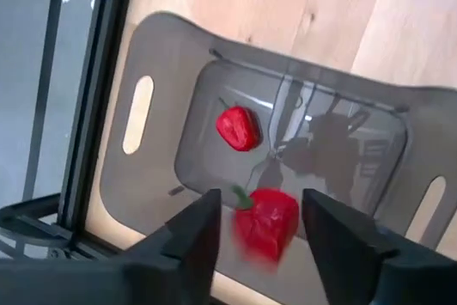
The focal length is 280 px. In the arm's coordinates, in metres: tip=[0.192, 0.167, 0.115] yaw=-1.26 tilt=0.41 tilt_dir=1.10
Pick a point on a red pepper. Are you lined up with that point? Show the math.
Red pepper: at (237, 125)
Where the gripper would land: (296, 172)
Error right in the image ~ -0.042 m
Error up in the image ~ 0.037 m
Image right, in the arm's axes = (cos(yaw), sin(yaw)) = (cos(-1.26), sin(-1.26)) = (0.306, -0.952)
Image up, in the arm's axes = (-sin(yaw), cos(yaw)) = (0.952, 0.306)
Move = error right * image right + error up * image up = -0.042 * (0.306, -0.952) + 0.037 * (0.952, 0.306) = (0.022, 0.051) m
Target = tip + move = (0.192, 0.167) + (0.022, 0.051) = (0.214, 0.218) m
Distance to move = sqrt(0.022**2 + 0.051**2) = 0.056 m
Lined up (within 0.02 m)? 0.056 >= 0.02, so no
